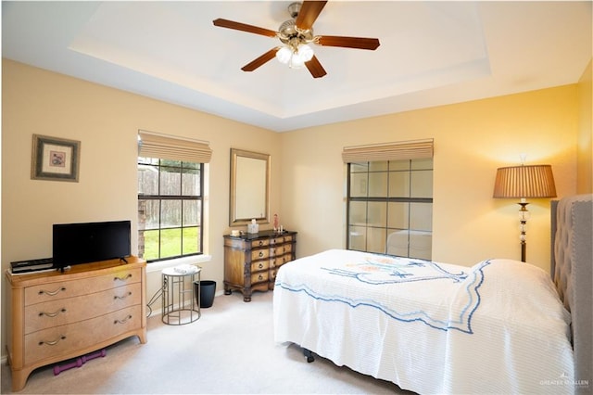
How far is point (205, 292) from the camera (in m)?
3.600
